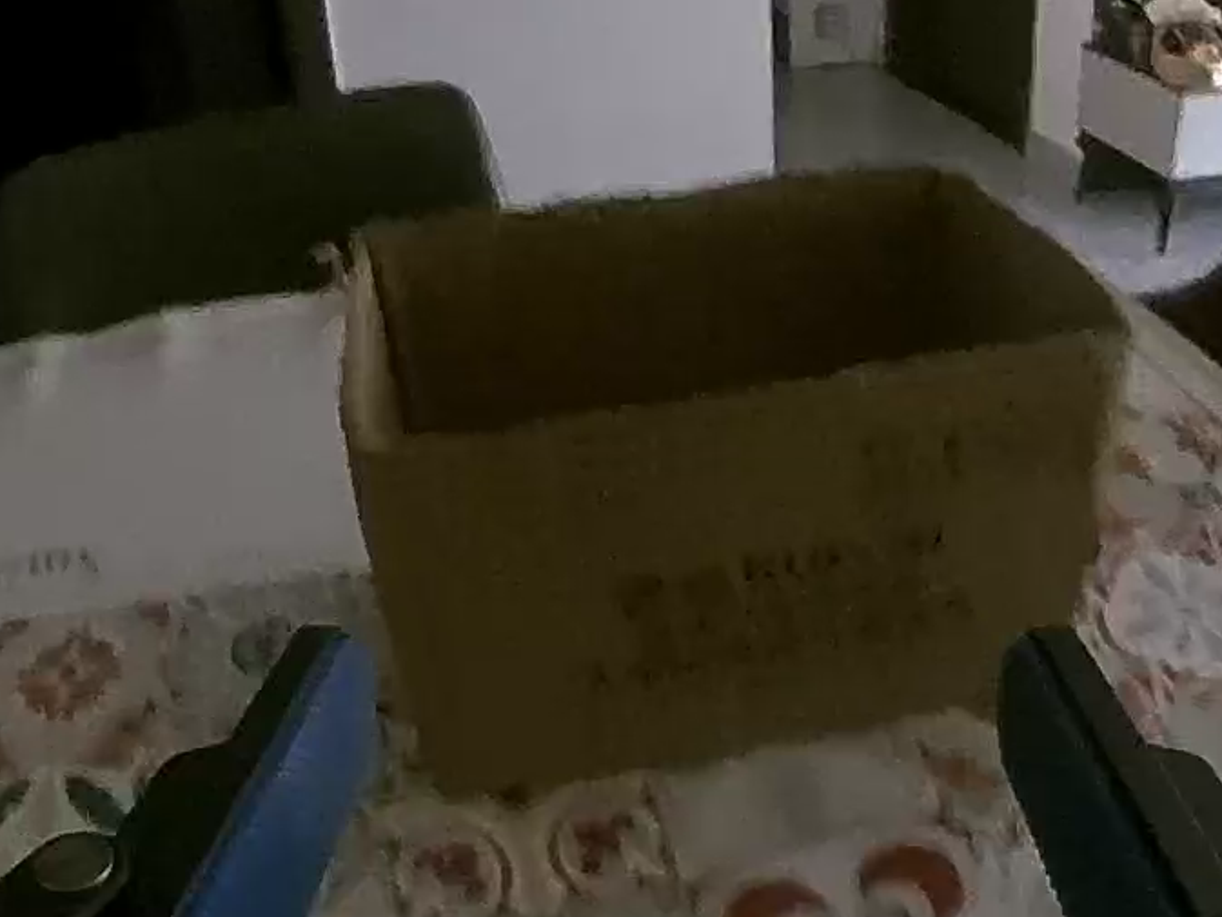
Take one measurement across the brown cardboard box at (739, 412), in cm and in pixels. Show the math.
Physical span ≈ 19.9 cm
Edge pixels: (706, 193), (789, 737)
Apparent span = √((789 - 706)² + (737 - 193)²) = 550 px
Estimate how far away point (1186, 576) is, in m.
0.431
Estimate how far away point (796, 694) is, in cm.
35.5
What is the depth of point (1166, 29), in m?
2.195
